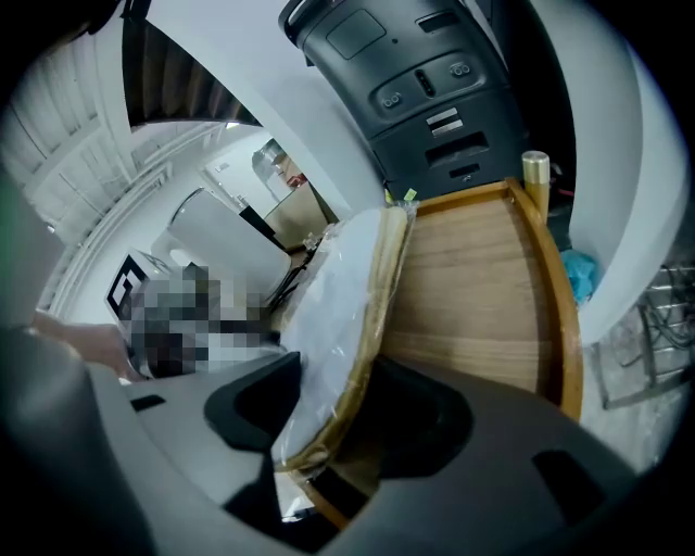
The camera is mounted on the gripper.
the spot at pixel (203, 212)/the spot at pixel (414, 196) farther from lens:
the spot at pixel (414, 196)
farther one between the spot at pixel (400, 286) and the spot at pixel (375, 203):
the spot at pixel (375, 203)
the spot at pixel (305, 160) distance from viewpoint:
521 mm
